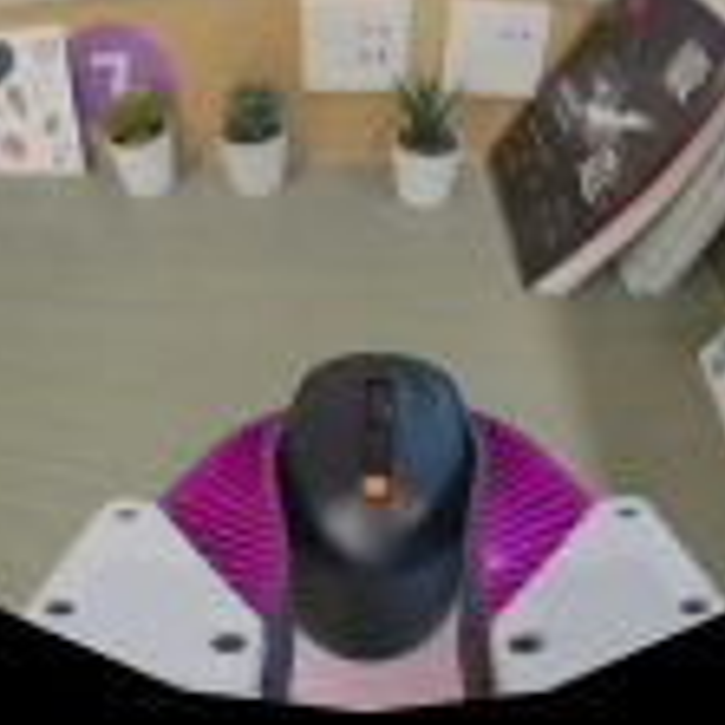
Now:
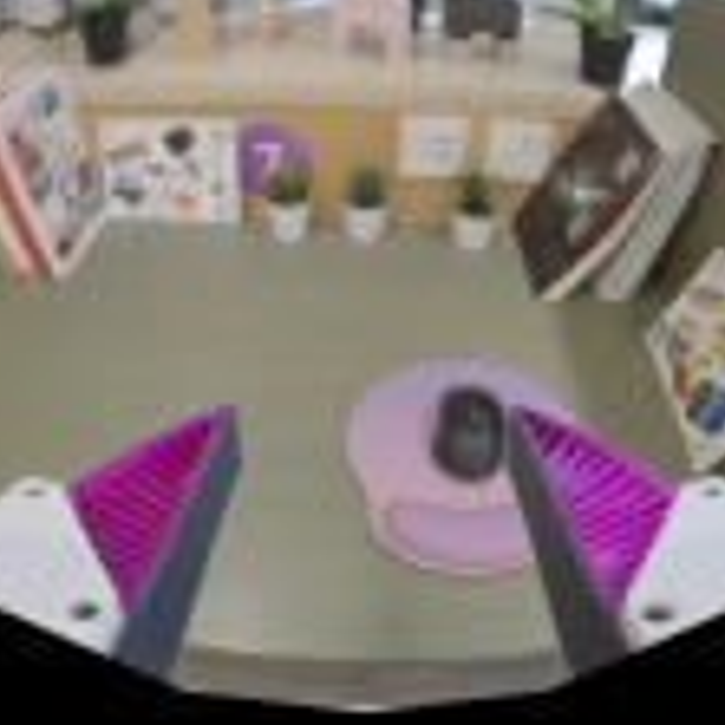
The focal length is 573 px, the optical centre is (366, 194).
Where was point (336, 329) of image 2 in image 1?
[188, 354]
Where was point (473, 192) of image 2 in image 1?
[423, 114]
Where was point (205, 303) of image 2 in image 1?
[12, 304]
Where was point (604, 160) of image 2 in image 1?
[639, 64]
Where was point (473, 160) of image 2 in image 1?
[421, 62]
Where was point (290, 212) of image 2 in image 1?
[140, 152]
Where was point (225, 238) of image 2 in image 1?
[67, 195]
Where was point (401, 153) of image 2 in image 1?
[305, 54]
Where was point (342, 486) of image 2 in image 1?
hidden
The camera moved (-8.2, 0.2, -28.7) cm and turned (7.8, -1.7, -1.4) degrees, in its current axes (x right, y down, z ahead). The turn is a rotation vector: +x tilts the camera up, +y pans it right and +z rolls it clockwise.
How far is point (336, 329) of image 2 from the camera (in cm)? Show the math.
In image 1: (188, 354)
Lens distortion: too large to triangulate
Estimated depth ~ 64.7 cm
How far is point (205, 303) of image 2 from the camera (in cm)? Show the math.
In image 1: (12, 304)
Lens distortion: too large to triangulate
Estimated depth ~ 67.3 cm
